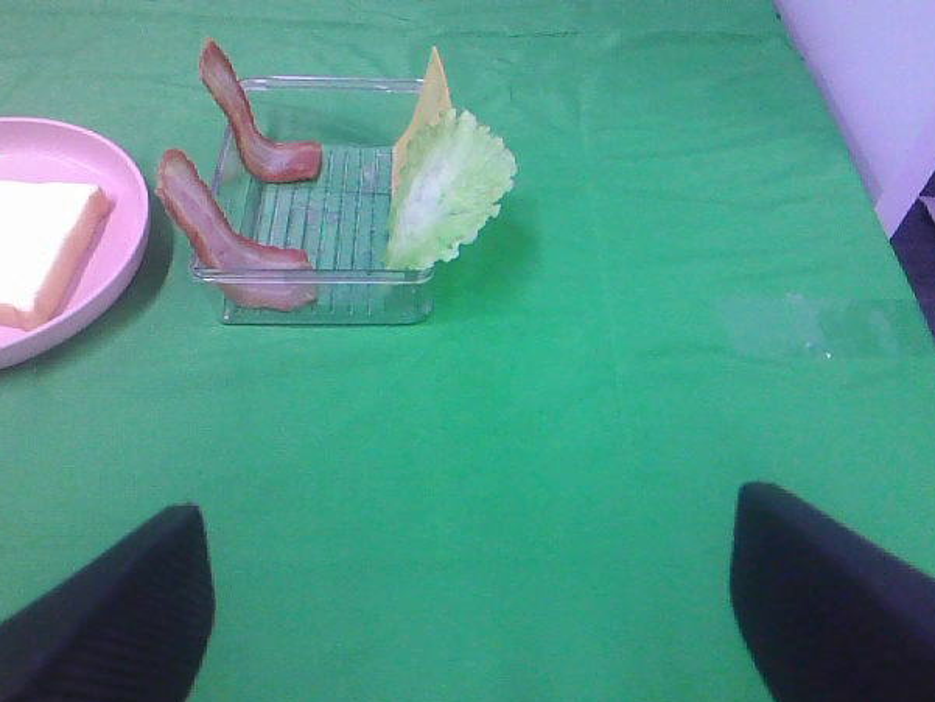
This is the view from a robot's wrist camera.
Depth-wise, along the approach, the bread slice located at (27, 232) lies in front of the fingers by 34.1 cm.
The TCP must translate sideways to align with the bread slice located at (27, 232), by 23.7 cm left.
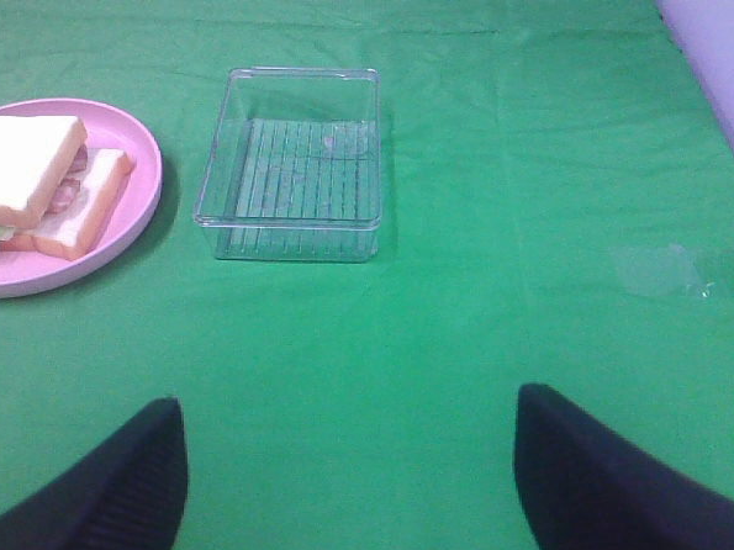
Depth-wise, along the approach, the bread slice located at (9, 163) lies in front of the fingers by 35.8 cm.
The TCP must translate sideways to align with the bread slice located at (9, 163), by 23.6 cm left.
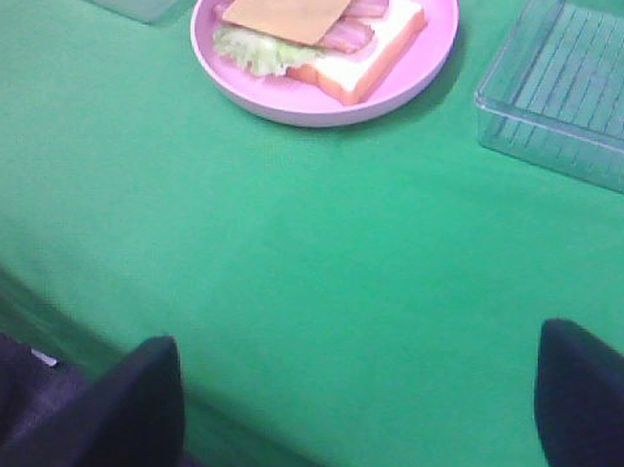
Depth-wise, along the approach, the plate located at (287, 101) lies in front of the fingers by 37.7 cm.
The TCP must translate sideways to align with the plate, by 3.6 cm left.
